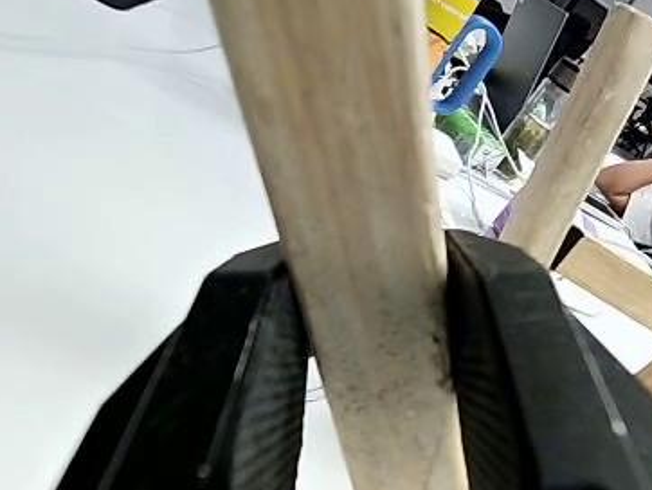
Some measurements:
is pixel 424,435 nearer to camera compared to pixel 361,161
nope

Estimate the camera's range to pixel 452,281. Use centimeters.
8.2

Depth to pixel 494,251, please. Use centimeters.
8.0

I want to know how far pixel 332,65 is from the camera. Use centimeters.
6.7

